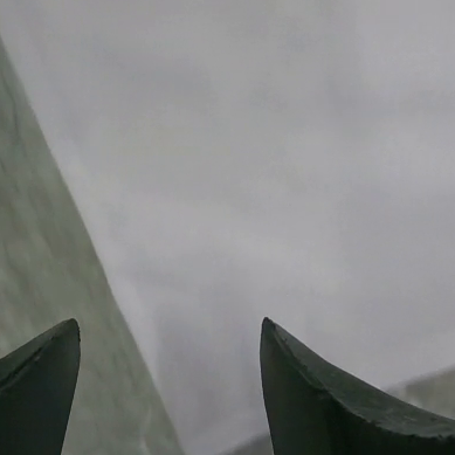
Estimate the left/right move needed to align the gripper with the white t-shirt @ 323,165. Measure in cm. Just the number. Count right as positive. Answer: 6.5
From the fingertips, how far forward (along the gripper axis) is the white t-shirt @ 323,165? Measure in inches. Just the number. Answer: 3.3
